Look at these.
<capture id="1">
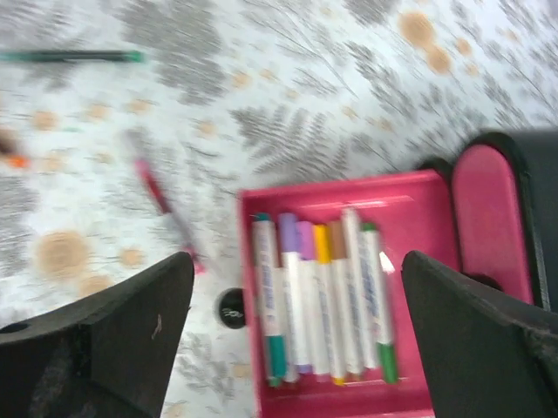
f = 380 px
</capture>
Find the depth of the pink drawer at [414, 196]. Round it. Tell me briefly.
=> 0.29 m from the camera.
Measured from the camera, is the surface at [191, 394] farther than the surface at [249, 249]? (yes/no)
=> yes
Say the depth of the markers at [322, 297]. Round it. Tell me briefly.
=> 0.29 m.
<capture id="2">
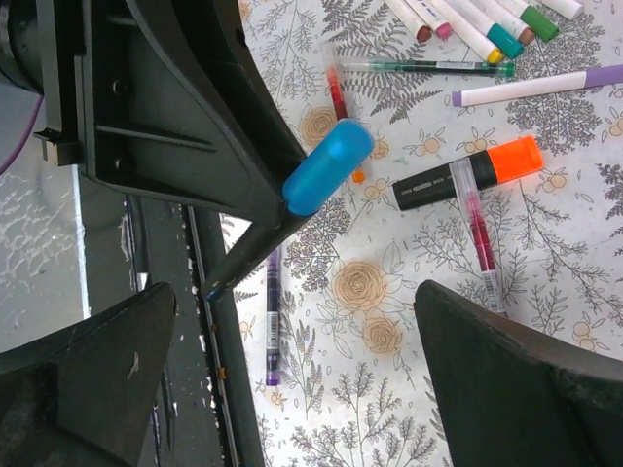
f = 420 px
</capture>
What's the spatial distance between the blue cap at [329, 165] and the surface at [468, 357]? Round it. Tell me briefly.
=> About 0.07 m, straight-line.
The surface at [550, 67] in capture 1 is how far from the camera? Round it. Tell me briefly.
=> Approximately 0.43 m.
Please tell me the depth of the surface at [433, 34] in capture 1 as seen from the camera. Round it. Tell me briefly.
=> I'd estimate 0.40 m.
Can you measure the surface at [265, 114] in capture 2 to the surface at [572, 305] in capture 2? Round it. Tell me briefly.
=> They're about 0.25 m apart.
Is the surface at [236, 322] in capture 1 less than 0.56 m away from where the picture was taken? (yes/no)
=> yes
